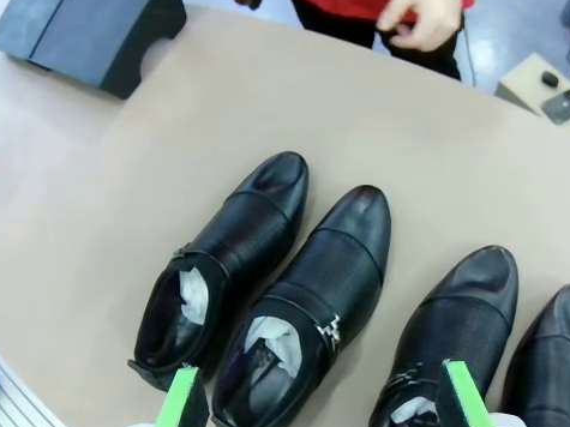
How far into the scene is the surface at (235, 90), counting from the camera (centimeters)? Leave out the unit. 55.4
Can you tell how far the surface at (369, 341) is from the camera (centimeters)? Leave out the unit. 40.4
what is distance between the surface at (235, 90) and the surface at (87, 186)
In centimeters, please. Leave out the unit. 23.7
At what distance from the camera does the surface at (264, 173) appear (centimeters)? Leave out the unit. 45.4
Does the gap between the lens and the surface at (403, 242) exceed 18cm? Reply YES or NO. YES
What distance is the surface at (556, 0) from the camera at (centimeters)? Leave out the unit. 158.0
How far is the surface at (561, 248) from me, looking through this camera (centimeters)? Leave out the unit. 39.2
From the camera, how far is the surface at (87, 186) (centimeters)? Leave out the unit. 55.3
